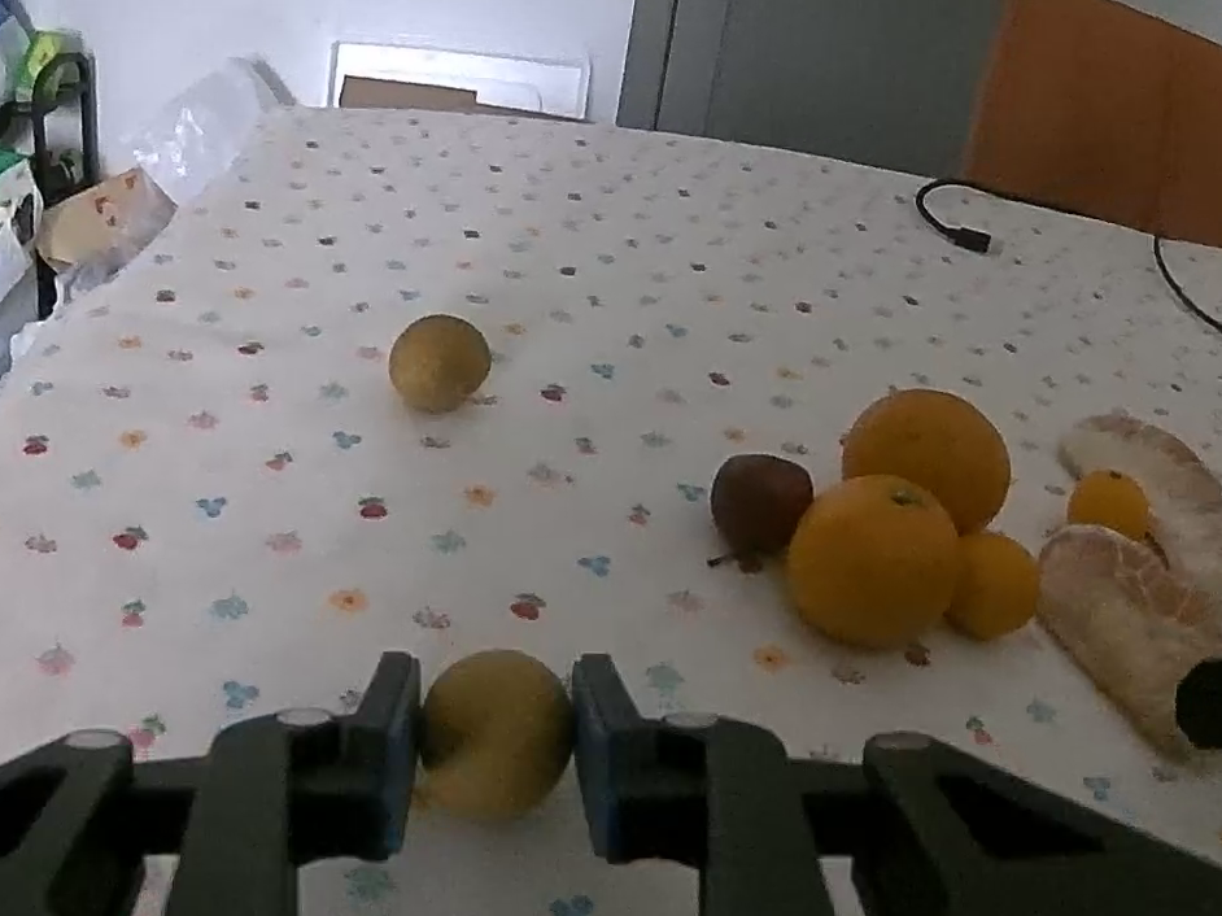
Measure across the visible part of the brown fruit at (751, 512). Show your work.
Actual size ≈ 2.4 cm
Endpoints: (731, 549), (781, 459)
Size in the image = √((781 - 731)² + (549 - 459)²) = 103 px
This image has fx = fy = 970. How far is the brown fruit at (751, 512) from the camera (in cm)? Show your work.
Depth = focal length × actual size / size in the image = 970 × 2.4 / 103 = 22.6 cm
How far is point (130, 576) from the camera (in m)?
0.196
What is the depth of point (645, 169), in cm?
47.0
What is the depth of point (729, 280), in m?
0.364
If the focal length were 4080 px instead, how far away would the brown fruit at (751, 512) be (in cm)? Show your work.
Depth = focal length × actual size / size in the image = 4080 × 2.4 / 103 = 95.1 cm
